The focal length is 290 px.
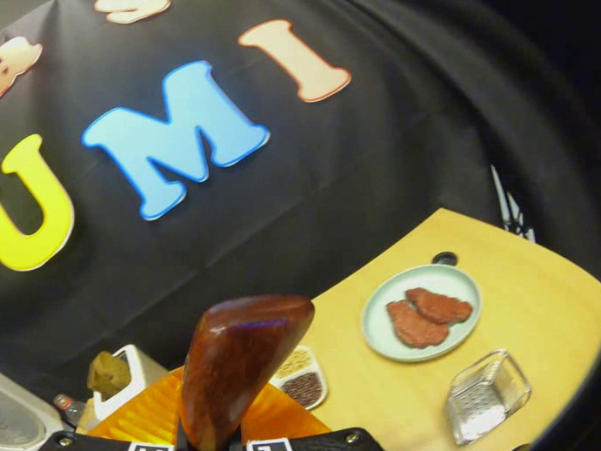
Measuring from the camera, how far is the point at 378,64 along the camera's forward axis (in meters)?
0.642

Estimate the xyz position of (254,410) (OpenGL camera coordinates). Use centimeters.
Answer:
(-1.1, -8.0, -8.7)

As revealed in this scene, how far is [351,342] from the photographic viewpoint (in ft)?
1.466

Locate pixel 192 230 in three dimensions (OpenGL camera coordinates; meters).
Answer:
(-0.230, -0.010, -0.575)

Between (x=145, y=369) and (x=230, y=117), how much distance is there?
1.932ft

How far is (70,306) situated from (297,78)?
83.2 centimetres

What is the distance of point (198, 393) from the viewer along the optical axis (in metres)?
0.060

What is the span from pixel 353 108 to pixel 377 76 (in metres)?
0.155

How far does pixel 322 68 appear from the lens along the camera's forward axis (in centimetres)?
61.2

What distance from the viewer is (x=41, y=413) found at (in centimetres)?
17.6

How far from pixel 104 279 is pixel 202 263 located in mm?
233

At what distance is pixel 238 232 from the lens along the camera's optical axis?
61.0 centimetres

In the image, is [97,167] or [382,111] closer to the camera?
[97,167]

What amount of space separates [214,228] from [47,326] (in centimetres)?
53.0

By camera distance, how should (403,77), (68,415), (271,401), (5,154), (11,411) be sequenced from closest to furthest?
(271,401) → (11,411) → (68,415) → (5,154) → (403,77)

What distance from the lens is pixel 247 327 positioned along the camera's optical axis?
59 millimetres

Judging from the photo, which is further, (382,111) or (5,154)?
(382,111)

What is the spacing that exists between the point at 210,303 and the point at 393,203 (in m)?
0.540

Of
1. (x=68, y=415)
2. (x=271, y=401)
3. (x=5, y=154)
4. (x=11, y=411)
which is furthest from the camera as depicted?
(x=5, y=154)

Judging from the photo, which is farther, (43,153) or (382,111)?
(382,111)

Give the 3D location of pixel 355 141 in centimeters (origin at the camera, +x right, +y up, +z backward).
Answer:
(14.6, 22.8, -66.0)

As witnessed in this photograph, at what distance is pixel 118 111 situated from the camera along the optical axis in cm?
47.8

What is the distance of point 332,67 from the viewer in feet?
2.025
